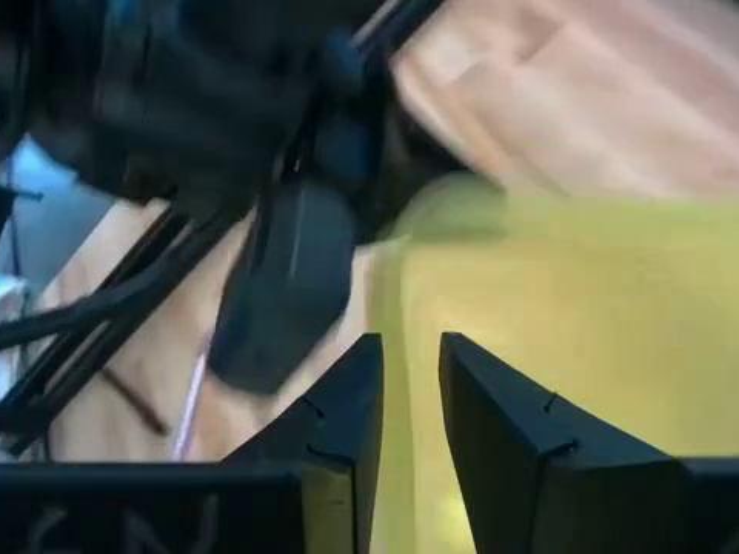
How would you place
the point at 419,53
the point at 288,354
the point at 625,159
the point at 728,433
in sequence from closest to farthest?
1. the point at 288,354
2. the point at 728,433
3. the point at 625,159
4. the point at 419,53

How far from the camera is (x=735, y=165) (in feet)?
0.892

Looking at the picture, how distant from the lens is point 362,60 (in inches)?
6.63

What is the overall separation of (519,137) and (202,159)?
25.7 cm

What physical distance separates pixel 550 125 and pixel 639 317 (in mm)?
146

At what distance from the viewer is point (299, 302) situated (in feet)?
0.448

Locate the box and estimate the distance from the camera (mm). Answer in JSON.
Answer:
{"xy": [622, 354], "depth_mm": 273}

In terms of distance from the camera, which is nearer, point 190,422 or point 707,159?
point 707,159

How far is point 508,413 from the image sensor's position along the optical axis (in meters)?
0.070

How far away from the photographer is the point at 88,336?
553 millimetres

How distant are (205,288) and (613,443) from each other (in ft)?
1.540

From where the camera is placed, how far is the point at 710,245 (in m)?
0.270

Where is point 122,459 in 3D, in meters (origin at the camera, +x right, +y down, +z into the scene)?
(-0.245, 0.181, 0.495)

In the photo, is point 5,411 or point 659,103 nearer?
point 659,103

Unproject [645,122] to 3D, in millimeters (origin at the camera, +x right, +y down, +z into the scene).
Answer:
(171, -96, 306)

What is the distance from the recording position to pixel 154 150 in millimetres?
157

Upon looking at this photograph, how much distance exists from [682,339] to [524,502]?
24.6cm

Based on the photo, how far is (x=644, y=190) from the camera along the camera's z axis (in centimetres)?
29.5
